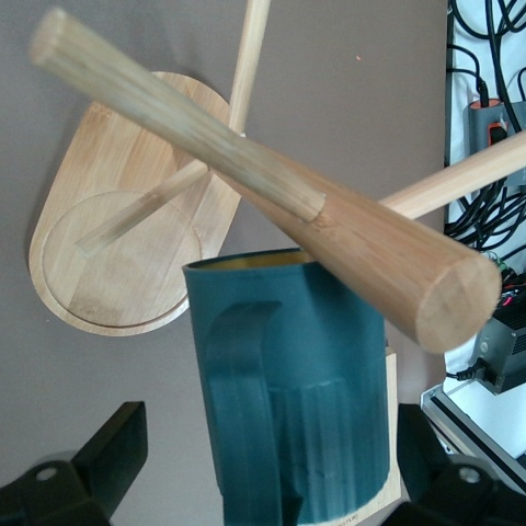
In a straight line, how far is the teal cup near 290,345 from the fingertips?
a) 2.1 centimeters
b) 4.5 centimeters
b)
